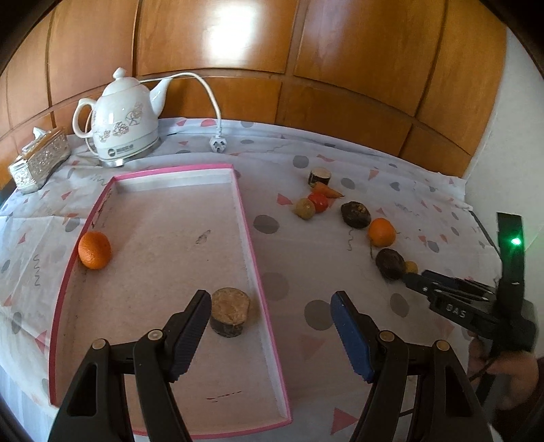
Q: How much is the distance from the surface at (312,126) to the surface at (289,283)?
A: 437 millimeters
Q: The surface at (125,211) further away than the surface at (312,126)?
A: Nope
Q: quick check: the surface at (359,182) or the surface at (339,242) closer to cam?
A: The surface at (339,242)
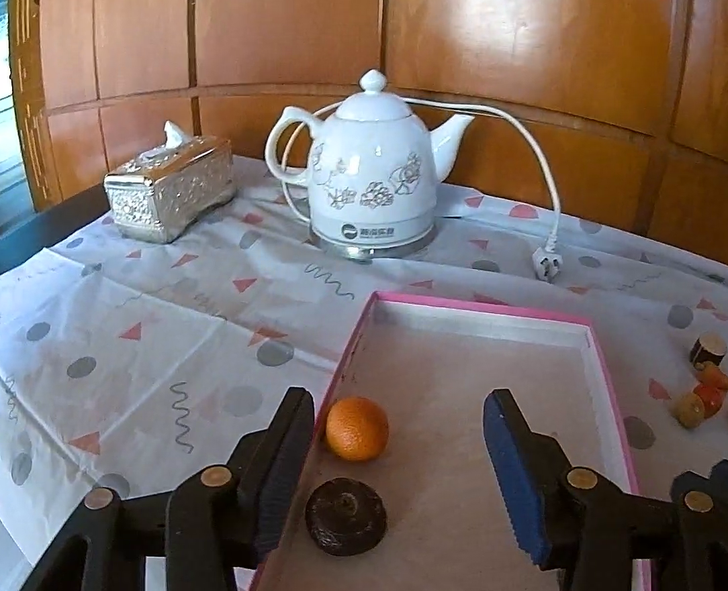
Q: How much is the distance from the surface at (538,87) to the surface at (594,432)?
A: 414 millimeters
Q: The surface at (160,108) further away than the surface at (294,267)?
A: Yep
Q: quick check: the surface at (274,245) or the surface at (243,70) closer to cam?
A: The surface at (274,245)
